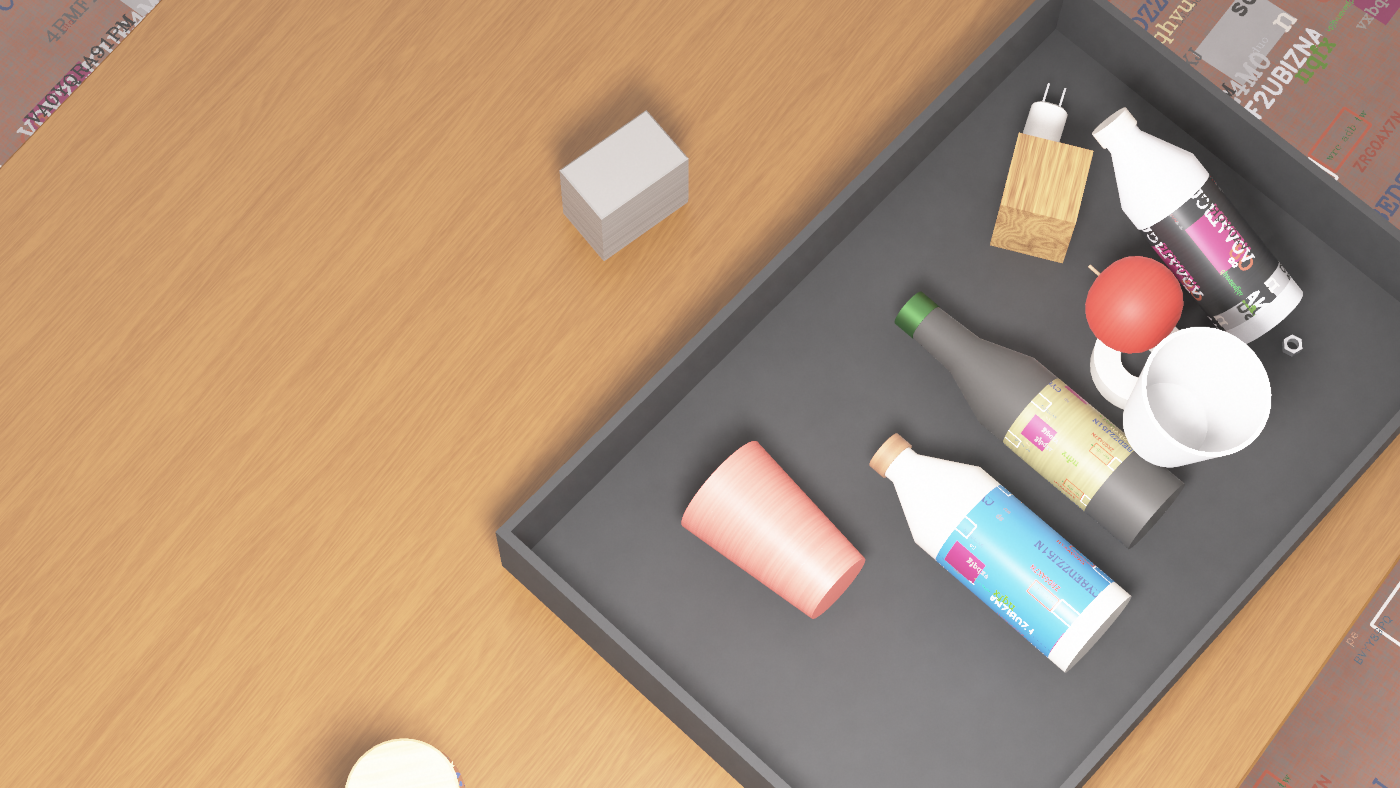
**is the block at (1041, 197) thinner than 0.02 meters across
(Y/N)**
N

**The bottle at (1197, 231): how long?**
0.19 meters

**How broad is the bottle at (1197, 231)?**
0.06 meters

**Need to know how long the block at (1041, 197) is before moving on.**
0.09 meters

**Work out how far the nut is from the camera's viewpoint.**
1.95 meters

